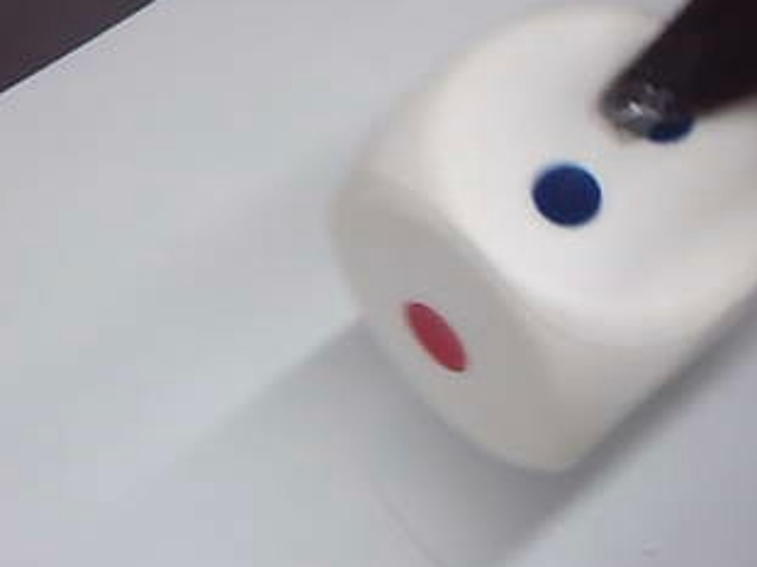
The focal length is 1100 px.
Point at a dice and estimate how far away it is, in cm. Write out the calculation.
Position in the image: (541, 264)
Edge pixels: (437, 76), (693, 357)
Size in pixels = sqrt((693 - 437)^2 + (357 - 76)^2) = 380 px
Physical size ≈ 8.1 cm
Depth = focal length * physical size / size in pixels = 1100 * 8.1 / 380 = 23.4 cm
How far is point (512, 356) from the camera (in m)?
0.23
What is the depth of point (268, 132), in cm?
38.7
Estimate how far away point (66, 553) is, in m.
0.32
